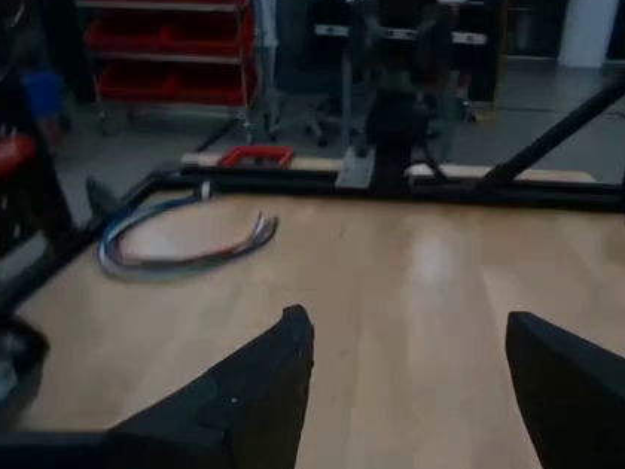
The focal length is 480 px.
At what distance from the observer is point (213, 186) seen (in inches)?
29.77

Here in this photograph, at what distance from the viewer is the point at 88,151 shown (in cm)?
347.8

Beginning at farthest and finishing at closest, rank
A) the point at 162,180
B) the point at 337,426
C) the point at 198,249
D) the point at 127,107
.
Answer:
the point at 127,107 → the point at 162,180 → the point at 198,249 → the point at 337,426

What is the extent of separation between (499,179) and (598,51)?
5.199m

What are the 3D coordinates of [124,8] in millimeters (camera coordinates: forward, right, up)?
(3588, -1308, 1588)

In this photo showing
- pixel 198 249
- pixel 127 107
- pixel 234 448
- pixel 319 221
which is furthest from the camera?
pixel 127 107

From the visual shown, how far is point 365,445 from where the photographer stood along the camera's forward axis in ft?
1.104

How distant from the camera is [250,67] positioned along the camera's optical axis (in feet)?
11.956

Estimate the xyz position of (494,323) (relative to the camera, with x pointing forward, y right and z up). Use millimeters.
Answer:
(452, 179, -87)

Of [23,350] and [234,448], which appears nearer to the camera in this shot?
[234,448]

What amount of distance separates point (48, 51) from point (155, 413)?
4.366 metres

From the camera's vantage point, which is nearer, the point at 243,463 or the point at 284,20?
the point at 243,463

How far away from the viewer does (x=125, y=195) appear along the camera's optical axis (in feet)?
2.376

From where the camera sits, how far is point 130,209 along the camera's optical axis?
0.690 meters

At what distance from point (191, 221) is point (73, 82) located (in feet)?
12.286

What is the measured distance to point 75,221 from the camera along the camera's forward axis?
0.627 meters

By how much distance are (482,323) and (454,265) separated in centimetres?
10.9

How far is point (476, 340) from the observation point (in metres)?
0.431

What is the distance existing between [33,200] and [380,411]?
43.9 centimetres

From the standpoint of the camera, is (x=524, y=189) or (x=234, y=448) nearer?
(x=234, y=448)

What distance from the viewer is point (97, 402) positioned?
15.29 inches

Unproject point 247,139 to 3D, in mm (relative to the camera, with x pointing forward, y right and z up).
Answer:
(3648, -464, 699)

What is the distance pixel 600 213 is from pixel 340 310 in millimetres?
446
